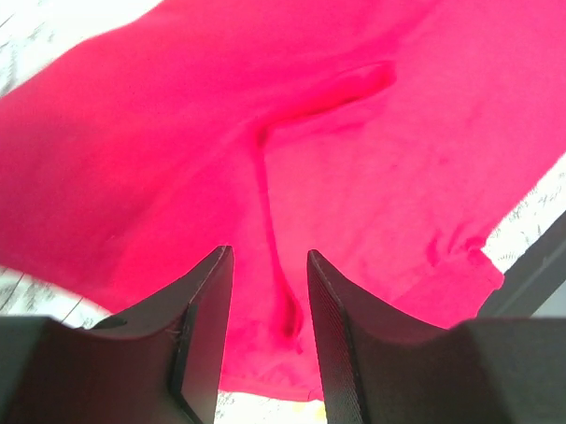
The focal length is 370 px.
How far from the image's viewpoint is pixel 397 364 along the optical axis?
4.7 centimetres

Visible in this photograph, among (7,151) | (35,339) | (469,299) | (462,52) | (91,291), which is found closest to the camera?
(35,339)

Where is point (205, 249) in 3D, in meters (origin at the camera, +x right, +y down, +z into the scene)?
(-0.049, 0.024, 0.229)

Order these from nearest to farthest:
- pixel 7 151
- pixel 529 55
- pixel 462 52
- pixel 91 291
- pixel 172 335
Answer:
pixel 172 335 → pixel 7 151 → pixel 91 291 → pixel 462 52 → pixel 529 55

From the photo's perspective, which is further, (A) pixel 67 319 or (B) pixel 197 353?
(A) pixel 67 319

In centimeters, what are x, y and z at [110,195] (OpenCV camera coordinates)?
(-9.2, -0.9, 19.2)

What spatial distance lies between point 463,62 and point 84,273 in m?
0.287

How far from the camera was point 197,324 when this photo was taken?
8.3 cm

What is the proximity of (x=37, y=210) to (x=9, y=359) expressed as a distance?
180 mm

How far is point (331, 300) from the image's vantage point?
91mm

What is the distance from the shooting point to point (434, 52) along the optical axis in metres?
0.249

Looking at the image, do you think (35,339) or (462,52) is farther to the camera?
(462,52)

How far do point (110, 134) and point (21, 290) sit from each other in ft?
0.325

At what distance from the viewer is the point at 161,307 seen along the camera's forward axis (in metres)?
0.084

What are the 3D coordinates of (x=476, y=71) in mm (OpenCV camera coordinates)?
(143, -104, 273)

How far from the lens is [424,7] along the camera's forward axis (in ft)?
0.759

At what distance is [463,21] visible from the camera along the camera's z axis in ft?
0.818

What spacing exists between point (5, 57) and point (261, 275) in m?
0.183

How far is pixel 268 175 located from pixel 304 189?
2.8 cm

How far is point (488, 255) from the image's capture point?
1.242ft

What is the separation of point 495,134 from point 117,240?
0.302 meters

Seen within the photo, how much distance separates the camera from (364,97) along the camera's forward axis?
0.236 meters

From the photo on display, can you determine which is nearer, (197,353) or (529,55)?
(197,353)
